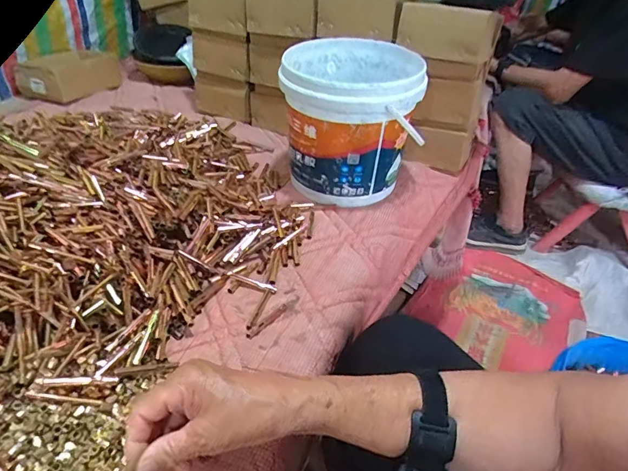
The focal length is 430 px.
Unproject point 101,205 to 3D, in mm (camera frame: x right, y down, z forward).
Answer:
(-279, -39, 555)

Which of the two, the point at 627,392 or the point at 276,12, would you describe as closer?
the point at 627,392

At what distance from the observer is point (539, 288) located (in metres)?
1.26

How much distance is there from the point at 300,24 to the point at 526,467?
683 millimetres

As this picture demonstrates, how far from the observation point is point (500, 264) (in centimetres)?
135.8

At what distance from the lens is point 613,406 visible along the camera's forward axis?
1.043ft

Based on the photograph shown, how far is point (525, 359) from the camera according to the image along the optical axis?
1.06m

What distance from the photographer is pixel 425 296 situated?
1146 mm

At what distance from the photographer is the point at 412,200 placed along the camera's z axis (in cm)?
71.6

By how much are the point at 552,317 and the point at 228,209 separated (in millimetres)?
1011

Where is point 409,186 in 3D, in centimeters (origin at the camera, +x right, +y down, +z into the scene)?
(15.9, -8.2, 71.2)

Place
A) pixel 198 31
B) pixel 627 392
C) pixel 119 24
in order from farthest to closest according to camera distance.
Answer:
pixel 119 24
pixel 198 31
pixel 627 392

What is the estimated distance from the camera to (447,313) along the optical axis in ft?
3.78

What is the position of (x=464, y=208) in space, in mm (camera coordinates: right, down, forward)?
(374, -67, 1065)

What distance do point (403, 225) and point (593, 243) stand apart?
44.92 inches

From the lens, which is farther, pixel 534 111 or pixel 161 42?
pixel 534 111

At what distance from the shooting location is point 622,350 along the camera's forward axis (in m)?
0.79

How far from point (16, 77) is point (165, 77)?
30.8 centimetres

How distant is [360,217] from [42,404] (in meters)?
0.45

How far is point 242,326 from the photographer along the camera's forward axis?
47.4 centimetres

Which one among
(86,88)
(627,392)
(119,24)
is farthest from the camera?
(119,24)

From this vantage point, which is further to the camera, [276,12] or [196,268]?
[276,12]

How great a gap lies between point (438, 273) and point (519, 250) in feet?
1.40
